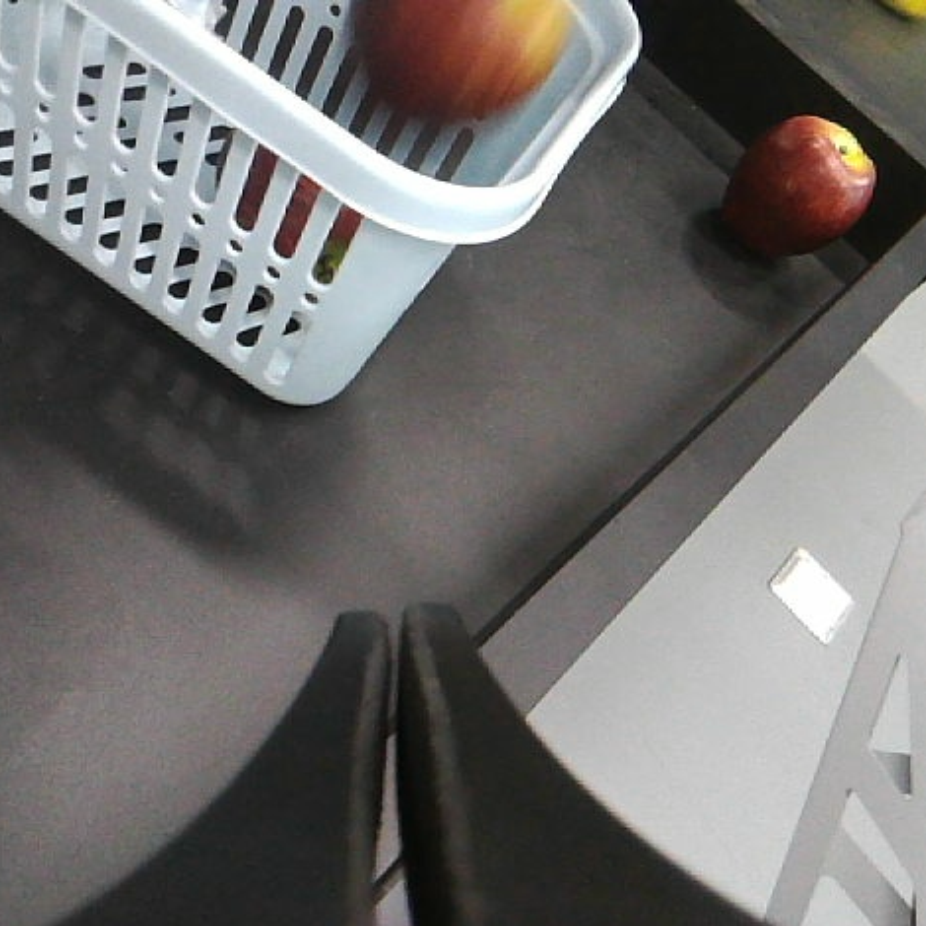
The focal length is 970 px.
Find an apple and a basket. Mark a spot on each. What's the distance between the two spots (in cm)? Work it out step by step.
Apple: at (802, 182), depth ≈ 56.2 cm
Basket: at (203, 148), depth ≈ 31.5 cm
Offset in the image plane ≈ 29.7 cm
Depth offset = 56.2 − 31.5 = 24.7 cm
Distance = √(offset in the image plane² + depth offset²) = √(29.7² + 24.7²) = 38.6 cm
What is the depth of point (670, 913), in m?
0.06
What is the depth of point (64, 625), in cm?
32.2
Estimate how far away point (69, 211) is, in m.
0.40
